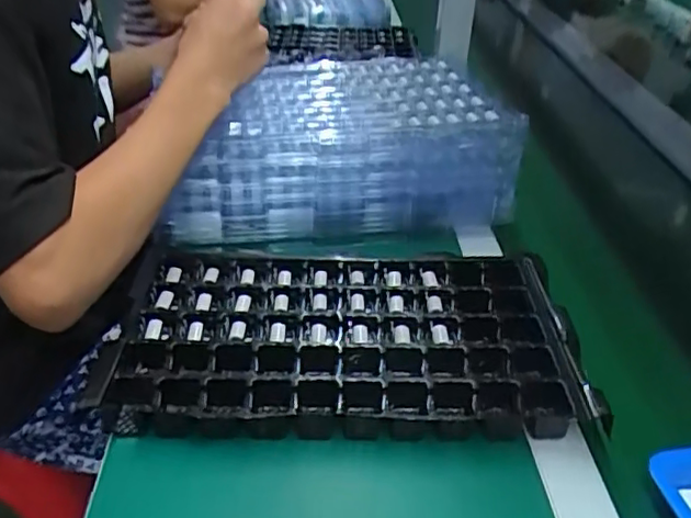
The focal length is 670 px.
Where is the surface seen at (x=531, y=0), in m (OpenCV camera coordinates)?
(0.692, -0.961, 2.484)

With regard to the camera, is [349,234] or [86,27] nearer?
[86,27]

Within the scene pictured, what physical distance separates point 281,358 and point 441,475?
14.7cm

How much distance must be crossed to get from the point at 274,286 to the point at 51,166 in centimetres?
20.4

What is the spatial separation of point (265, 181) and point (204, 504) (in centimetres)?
31.1

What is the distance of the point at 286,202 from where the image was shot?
648 mm

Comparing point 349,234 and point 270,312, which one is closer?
point 270,312

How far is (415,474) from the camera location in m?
0.447

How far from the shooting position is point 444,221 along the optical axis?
68.9 centimetres

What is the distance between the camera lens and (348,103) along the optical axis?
0.694m

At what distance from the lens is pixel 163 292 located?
564 mm

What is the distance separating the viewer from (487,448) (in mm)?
465

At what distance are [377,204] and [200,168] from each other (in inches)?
6.85

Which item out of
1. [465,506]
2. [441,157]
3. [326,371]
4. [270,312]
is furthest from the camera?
[441,157]

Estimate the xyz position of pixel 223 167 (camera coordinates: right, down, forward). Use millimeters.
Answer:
(-112, -84, 613)

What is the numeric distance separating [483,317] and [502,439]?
4.35 inches

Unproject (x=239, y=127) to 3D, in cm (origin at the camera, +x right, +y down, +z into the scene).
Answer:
(-10.0, -12.4, 63.2)

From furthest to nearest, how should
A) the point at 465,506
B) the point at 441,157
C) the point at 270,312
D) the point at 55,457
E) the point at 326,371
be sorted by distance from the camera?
the point at 55,457 → the point at 441,157 → the point at 270,312 → the point at 326,371 → the point at 465,506

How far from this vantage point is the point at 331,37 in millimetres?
1111

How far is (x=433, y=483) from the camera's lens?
441 millimetres

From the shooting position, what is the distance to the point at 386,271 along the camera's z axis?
1.963ft

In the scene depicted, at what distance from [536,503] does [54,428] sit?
497mm

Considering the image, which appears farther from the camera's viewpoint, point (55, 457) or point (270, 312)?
point (55, 457)
